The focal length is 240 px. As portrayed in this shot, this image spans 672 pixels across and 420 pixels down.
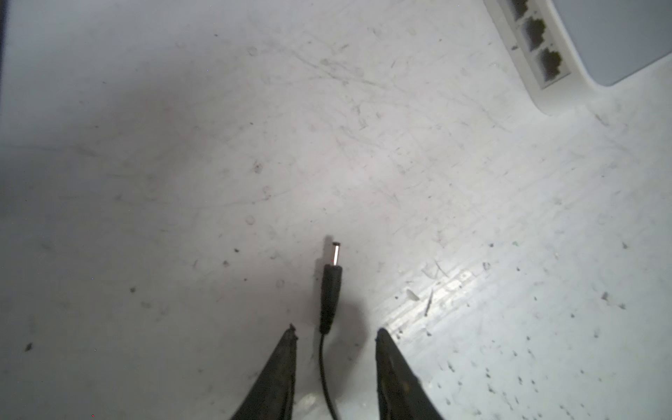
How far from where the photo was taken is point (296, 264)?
105 mm

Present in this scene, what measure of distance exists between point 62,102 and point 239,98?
0.247 feet

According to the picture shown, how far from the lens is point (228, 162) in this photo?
10.5 centimetres

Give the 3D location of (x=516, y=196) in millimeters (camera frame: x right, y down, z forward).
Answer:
(85, -4, 110)

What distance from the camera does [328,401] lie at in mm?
102

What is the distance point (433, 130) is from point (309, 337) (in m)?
0.10

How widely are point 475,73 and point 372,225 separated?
0.08 metres

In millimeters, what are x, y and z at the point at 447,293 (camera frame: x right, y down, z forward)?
(51, 37, 107)

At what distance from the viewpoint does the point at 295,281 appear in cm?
10.4

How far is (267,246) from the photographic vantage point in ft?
0.34

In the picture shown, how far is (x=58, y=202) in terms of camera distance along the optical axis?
3.94 inches

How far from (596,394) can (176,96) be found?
0.755 feet

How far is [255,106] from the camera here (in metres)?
0.11

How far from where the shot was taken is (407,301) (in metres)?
0.11
